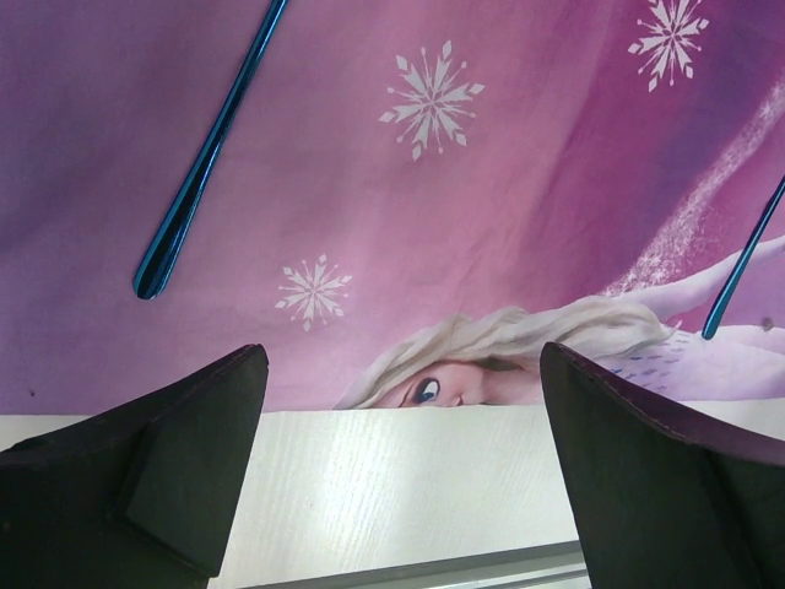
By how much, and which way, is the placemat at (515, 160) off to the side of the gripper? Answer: Right: 2.0 inches
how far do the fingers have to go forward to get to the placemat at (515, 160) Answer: 4.0 inches
